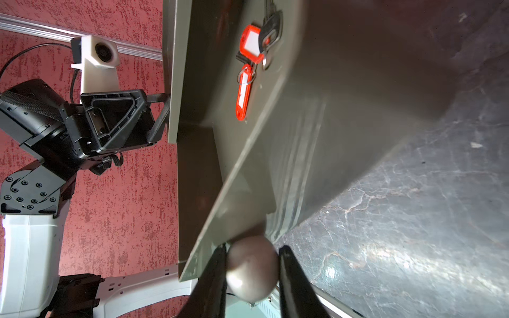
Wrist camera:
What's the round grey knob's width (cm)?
2.4
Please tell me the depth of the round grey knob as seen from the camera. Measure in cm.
8.2
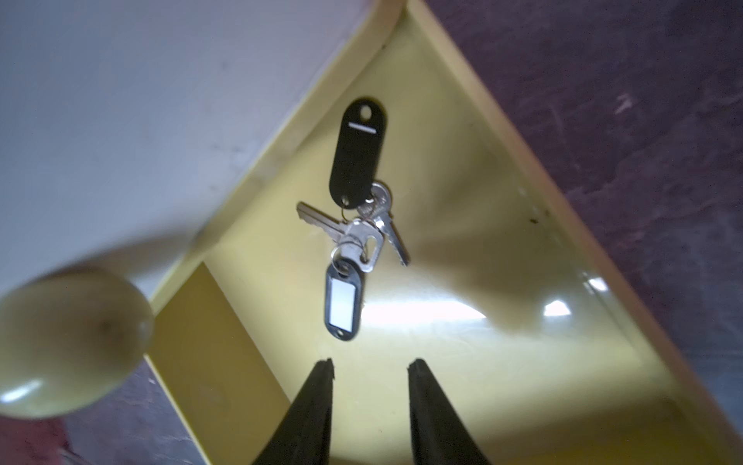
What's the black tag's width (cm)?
2.3
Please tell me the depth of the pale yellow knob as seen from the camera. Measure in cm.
5.3
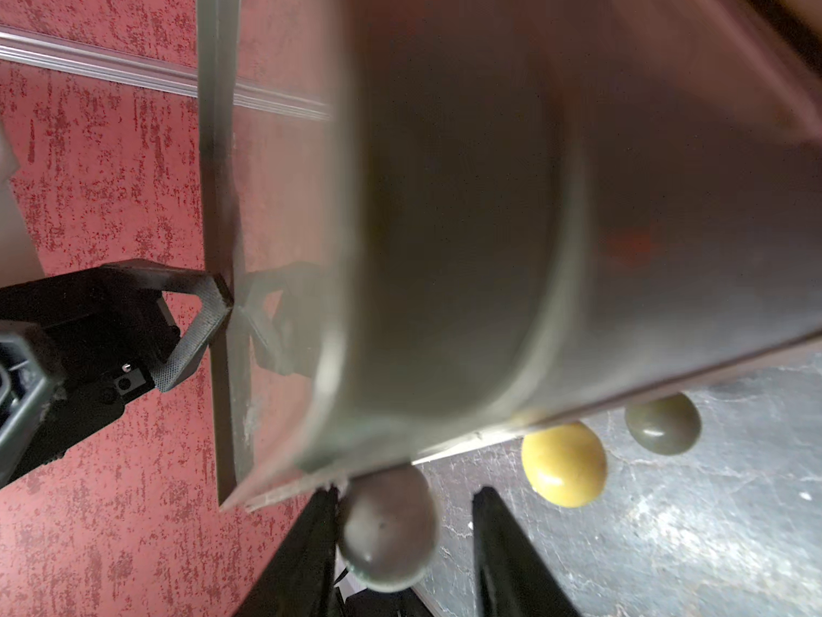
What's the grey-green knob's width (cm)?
2.3
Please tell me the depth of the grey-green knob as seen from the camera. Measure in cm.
8.5
